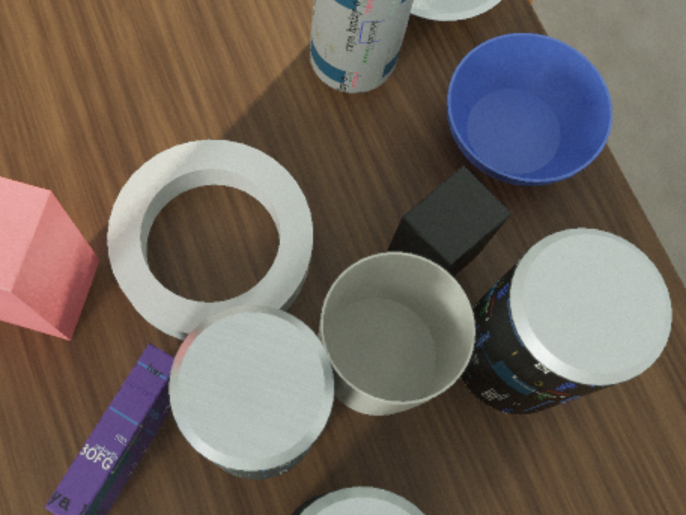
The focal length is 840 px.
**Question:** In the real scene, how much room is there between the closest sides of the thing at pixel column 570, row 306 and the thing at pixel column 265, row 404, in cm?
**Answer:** 7.7 centimetres.

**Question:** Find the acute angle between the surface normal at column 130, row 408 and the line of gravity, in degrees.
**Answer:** 0 degrees.

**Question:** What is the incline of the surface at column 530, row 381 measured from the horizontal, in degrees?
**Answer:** 90 degrees.

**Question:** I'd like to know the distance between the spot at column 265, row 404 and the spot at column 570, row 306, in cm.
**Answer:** 13.0 centimetres.

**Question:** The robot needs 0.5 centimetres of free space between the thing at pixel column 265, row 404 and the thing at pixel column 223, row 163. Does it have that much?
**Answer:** Yes.

